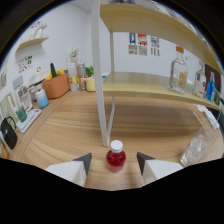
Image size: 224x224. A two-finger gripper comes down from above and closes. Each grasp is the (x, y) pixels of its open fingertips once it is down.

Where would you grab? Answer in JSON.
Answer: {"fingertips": [[108, 153], [124, 155]]}

